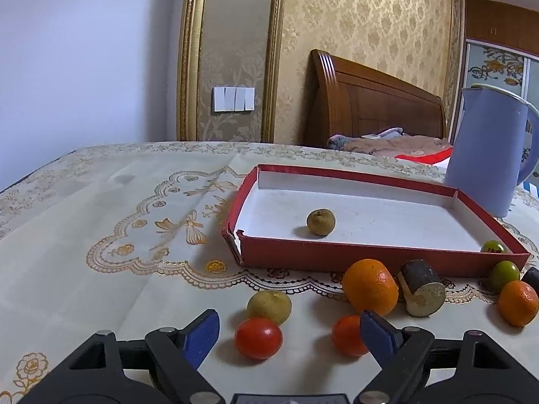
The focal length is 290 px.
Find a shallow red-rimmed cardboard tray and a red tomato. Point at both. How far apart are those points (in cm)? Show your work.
Shallow red-rimmed cardboard tray: at (390, 220), depth ≈ 34.8 cm
Red tomato: at (257, 335), depth ≈ 15.8 cm
Offset in the image plane ≈ 16.6 cm
Depth offset = 34.8 - 15.8 = 19.0 cm
Straight-line distance = √(offset in the image plane² + depth offset²) = √(16.6² + 19.0²) = 25.2 cm
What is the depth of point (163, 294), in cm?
19.8
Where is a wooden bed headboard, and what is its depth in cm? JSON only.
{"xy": [358, 100], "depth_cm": 133.5}
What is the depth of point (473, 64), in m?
2.554
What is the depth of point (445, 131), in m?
2.352
